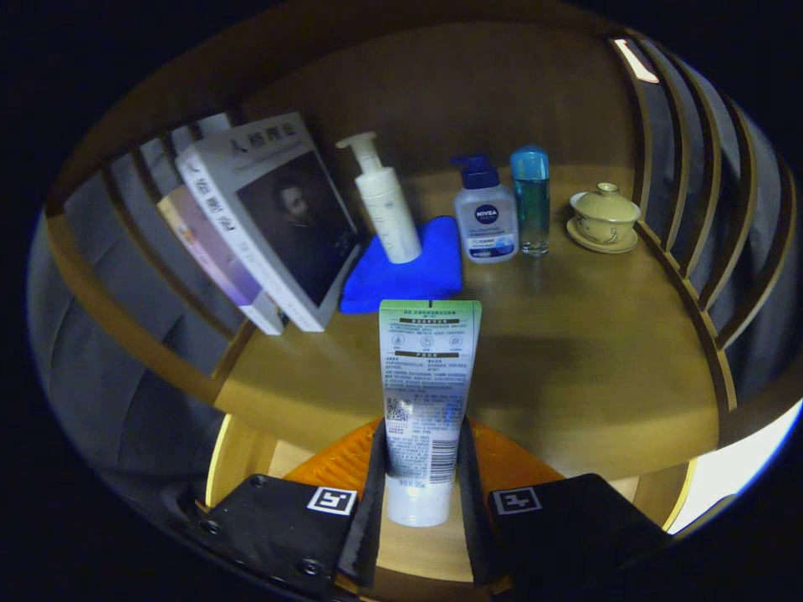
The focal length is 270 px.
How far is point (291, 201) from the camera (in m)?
0.24
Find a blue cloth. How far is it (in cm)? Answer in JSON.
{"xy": [424, 278], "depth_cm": 28.9}
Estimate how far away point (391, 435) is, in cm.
11.9
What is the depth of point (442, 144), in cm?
28.9
